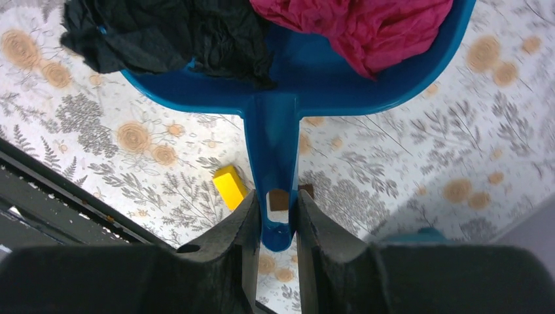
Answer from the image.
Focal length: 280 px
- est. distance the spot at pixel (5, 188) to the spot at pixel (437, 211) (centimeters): 60.0
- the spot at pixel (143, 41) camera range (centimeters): 7.7
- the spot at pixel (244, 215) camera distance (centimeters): 10.6
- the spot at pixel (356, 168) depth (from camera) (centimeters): 38.2
